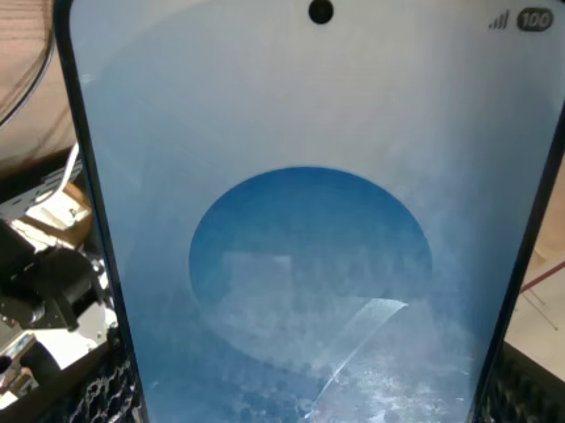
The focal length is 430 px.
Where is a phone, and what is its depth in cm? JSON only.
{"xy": [325, 116], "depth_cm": 6.9}
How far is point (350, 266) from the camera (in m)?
0.08
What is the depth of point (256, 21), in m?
0.06
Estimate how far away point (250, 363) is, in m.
0.09
